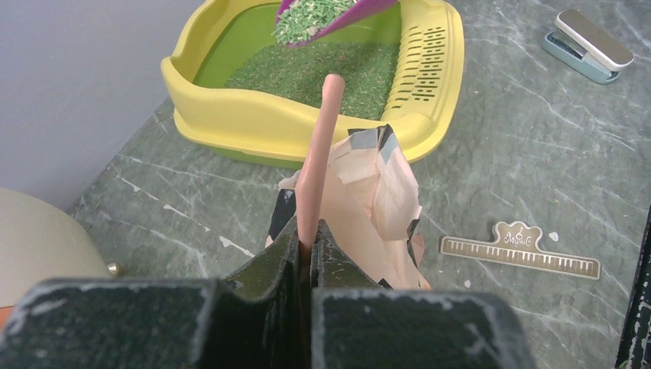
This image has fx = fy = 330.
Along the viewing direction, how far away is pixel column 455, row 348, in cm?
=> 3.1
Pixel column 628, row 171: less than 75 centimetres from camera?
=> Yes.
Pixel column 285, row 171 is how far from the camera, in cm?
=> 47.0
